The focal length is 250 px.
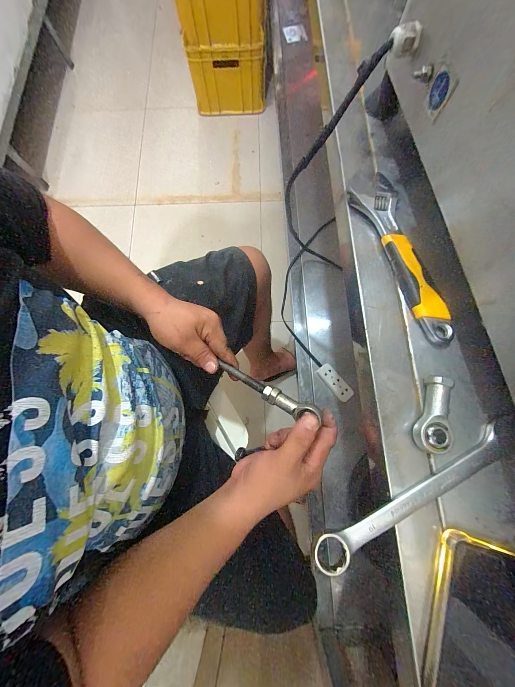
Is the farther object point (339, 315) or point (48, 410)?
point (339, 315)

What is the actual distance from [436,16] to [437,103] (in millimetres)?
54

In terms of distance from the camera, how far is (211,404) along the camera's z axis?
1.892 ft

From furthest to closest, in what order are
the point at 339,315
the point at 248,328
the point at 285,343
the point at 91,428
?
the point at 285,343 → the point at 339,315 → the point at 248,328 → the point at 91,428

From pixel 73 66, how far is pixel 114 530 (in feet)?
7.718

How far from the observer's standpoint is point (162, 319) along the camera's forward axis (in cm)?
32.4

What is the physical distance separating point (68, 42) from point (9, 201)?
6.931 feet

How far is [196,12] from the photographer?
101.9 cm

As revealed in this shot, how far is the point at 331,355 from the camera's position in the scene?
2.407 ft

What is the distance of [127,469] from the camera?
0.923 feet

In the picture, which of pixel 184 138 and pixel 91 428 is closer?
pixel 91 428

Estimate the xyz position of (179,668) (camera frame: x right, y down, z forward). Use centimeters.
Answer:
(-20.0, 83.4, 64.9)

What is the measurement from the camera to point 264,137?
1255 mm

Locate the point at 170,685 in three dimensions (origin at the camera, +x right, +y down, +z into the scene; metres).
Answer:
(-0.212, 0.835, 0.618)

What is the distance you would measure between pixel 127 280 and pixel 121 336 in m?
0.077

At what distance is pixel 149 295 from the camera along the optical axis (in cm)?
33.5

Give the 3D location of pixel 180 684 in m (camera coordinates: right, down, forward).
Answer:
(-0.187, 0.833, 0.617)

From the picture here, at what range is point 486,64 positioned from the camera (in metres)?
0.163

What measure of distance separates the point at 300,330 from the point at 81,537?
2.109 feet

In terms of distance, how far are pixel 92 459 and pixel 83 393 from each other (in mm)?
69

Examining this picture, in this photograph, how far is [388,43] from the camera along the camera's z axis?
22.4cm

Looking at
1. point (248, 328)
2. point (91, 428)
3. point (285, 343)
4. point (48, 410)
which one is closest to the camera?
point (48, 410)

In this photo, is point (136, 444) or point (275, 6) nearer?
point (136, 444)
